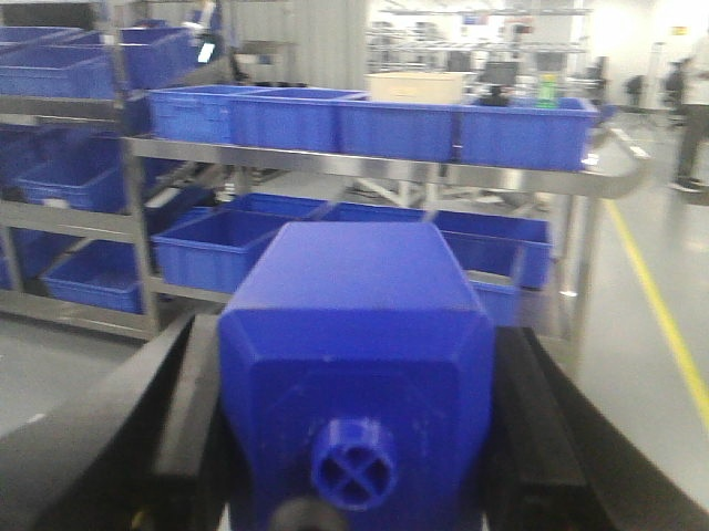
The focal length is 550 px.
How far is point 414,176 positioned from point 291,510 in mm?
1553

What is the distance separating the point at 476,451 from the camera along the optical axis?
0.290 ft

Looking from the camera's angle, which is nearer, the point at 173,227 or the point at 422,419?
the point at 422,419

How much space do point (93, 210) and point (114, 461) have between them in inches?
89.58

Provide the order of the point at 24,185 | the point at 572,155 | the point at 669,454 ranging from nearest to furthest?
the point at 572,155
the point at 669,454
the point at 24,185

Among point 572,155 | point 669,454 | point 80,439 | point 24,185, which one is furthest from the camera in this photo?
point 24,185

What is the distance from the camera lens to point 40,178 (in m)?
2.206

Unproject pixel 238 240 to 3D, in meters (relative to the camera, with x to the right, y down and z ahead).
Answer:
(-0.422, -0.002, 2.239)

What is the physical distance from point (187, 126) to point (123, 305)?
0.890 m

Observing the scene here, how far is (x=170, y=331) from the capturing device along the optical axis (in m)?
0.106

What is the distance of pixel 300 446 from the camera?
84 mm

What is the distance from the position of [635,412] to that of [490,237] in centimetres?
87.8

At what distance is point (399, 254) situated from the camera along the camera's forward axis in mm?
111

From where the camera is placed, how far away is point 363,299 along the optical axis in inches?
3.55

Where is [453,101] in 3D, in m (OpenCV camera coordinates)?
(0.335, -0.420, 1.643)

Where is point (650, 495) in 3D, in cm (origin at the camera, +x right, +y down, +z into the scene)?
(3.9, 3.2, 6.9)

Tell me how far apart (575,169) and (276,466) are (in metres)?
1.515

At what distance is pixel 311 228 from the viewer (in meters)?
0.131

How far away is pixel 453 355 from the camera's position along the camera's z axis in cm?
7.9

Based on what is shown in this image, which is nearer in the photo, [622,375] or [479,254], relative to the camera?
[479,254]

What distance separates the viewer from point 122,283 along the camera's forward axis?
2.392 metres

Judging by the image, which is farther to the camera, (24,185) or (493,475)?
(24,185)

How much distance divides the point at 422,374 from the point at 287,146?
169.6cm
